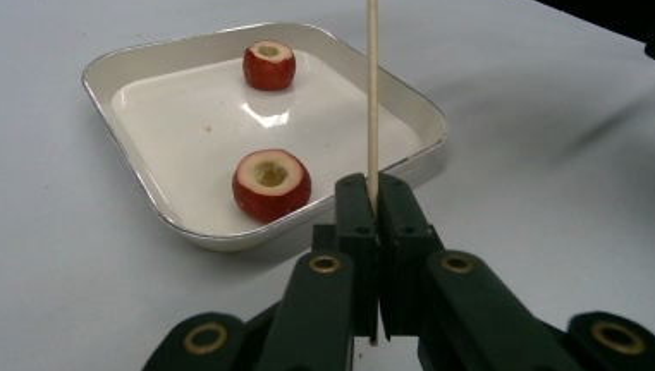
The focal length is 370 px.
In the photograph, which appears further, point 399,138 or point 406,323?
point 399,138

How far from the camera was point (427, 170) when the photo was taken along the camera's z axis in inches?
7.67

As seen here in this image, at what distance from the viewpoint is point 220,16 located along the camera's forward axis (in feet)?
0.974

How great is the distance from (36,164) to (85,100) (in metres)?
0.051

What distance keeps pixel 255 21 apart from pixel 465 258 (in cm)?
28.2

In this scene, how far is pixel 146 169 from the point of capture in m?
0.168

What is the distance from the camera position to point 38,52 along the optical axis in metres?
0.228

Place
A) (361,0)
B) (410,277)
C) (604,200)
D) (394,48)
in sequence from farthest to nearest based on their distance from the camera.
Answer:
1. (361,0)
2. (394,48)
3. (604,200)
4. (410,277)

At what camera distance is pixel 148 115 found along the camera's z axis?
195 mm

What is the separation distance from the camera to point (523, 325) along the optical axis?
5.3 centimetres

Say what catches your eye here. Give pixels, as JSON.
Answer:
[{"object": "thin wooden skewer", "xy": [373, 81]}]

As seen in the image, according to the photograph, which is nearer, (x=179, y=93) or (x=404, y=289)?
(x=404, y=289)

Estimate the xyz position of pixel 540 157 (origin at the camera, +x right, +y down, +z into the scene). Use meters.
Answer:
(0.124, -0.017, 0.215)

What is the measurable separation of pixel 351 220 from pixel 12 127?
189 millimetres

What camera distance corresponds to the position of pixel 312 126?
8.06 inches

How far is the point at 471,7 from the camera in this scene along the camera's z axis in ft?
1.272

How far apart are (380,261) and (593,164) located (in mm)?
200

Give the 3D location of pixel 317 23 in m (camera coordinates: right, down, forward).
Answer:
(-0.008, -0.136, 0.311)
